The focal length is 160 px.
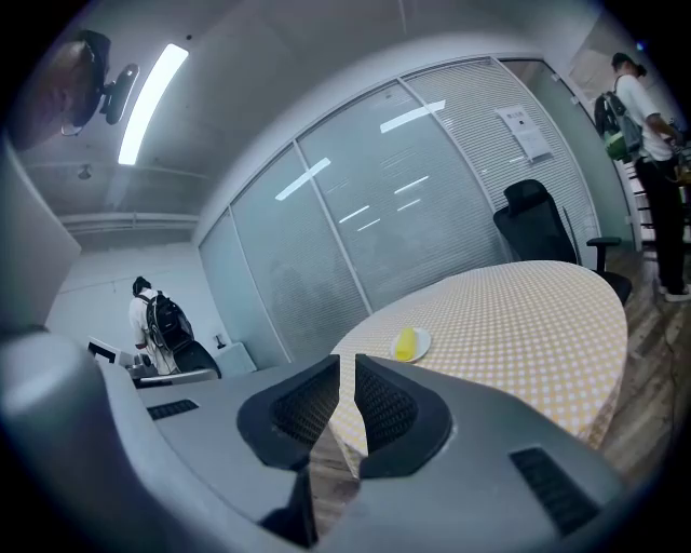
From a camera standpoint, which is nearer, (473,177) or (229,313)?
(473,177)

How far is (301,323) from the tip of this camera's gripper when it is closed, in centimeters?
148.6

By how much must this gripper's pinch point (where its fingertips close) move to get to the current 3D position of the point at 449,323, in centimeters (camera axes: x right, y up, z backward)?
(33.6, -9.9, -35.3)

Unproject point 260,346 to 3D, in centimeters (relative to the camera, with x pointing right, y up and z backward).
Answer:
(-103.9, -85.4, -176.3)

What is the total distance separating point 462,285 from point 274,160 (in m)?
1.831

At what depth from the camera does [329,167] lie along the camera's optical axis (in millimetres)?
1164

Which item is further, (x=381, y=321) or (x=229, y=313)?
(x=229, y=313)

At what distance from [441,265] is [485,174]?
71.4cm

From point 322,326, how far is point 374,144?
1546 mm

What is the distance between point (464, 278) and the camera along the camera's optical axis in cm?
77.0

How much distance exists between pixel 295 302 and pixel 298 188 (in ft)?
3.357

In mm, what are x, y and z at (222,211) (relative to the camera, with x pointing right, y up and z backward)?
(-1503, 788, -1637)

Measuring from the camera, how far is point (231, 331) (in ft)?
6.426

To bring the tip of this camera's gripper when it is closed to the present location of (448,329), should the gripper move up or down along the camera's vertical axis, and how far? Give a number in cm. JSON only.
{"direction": "down", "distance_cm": 10.9}

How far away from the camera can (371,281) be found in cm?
119.8

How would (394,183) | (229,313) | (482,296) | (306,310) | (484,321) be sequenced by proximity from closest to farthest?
(484,321), (482,296), (394,183), (306,310), (229,313)

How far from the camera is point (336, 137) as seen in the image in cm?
110.2

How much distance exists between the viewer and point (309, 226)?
4.262 ft

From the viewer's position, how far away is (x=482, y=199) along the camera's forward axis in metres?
0.843

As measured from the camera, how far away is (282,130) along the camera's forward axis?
4.074ft

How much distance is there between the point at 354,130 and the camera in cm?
104.4

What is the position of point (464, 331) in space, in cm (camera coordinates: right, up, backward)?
(32.6, -15.2, -38.1)

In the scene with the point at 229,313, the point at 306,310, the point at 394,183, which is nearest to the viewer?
the point at 394,183

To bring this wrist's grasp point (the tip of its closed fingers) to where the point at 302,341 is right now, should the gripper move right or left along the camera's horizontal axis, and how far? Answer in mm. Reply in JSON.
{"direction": "left", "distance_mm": 421}

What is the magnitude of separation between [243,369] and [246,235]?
5.564ft

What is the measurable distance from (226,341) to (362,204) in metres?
2.595
